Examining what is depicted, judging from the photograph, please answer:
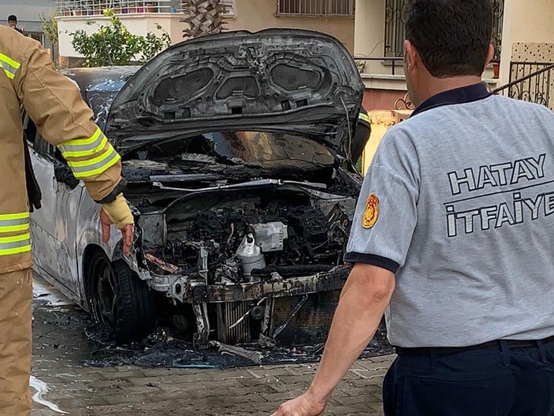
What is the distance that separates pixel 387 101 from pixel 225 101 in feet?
28.5

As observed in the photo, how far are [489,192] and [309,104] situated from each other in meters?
4.05

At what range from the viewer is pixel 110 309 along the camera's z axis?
6143mm

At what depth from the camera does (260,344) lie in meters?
5.96

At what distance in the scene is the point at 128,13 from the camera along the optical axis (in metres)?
22.1

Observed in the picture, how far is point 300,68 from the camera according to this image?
618cm

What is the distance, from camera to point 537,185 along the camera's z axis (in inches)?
96.2

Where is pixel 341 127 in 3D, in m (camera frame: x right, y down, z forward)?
(0.46, -0.58, 6.66)

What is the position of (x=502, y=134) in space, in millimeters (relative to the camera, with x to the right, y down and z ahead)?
(584, -189, 2417)

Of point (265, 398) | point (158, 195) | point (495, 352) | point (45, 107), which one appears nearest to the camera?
point (495, 352)

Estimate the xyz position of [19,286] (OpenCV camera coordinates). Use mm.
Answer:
(-953, 290, 3421)

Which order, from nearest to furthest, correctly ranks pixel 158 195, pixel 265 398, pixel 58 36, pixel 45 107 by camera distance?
1. pixel 45 107
2. pixel 265 398
3. pixel 158 195
4. pixel 58 36

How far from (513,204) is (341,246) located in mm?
3934

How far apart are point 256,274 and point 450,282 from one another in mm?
3554

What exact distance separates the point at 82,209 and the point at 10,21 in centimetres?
799

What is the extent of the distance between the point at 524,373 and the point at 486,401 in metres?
0.13

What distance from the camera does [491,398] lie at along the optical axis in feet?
7.77

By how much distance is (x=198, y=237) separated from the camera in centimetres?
612

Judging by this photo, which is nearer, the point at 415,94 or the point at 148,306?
the point at 415,94

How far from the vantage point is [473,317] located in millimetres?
2374

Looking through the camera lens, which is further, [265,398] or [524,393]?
[265,398]

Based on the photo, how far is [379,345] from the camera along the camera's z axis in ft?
20.1

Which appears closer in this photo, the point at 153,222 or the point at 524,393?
the point at 524,393
